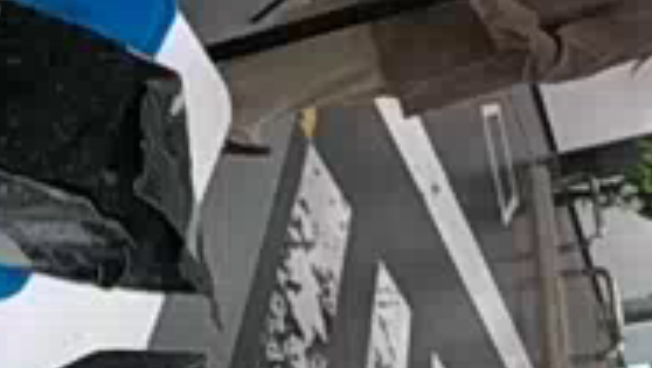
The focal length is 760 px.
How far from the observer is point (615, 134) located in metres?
8.043

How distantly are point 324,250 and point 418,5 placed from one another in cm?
162.1

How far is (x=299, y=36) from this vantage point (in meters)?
1.453

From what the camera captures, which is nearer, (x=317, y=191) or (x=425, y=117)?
(x=317, y=191)

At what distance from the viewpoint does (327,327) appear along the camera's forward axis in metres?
2.771

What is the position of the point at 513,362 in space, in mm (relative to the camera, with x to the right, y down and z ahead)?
(1325, 1265, 5312)

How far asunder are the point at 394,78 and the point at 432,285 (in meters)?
2.540

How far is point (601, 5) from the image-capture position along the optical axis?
147.8 centimetres

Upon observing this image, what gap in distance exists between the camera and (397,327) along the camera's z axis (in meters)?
3.411

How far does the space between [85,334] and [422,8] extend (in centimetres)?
106.6

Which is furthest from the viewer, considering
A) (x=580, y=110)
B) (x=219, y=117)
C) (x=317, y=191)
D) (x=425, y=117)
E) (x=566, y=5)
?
(x=580, y=110)

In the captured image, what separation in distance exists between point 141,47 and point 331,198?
2.445 m

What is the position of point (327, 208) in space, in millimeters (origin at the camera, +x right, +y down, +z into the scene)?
(20, 91, 3004)

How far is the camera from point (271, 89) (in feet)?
5.475

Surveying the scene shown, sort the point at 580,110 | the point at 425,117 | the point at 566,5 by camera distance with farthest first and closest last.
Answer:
the point at 580,110 > the point at 425,117 > the point at 566,5

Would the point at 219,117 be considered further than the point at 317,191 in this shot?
No

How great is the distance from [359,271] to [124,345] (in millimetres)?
2525

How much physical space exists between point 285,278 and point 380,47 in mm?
1183

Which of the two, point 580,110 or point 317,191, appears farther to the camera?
point 580,110

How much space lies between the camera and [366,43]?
1564 millimetres

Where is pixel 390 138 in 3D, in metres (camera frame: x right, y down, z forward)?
(0.343, -0.236, 3.938)

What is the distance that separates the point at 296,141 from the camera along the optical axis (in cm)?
285.9

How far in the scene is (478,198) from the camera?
554.6cm
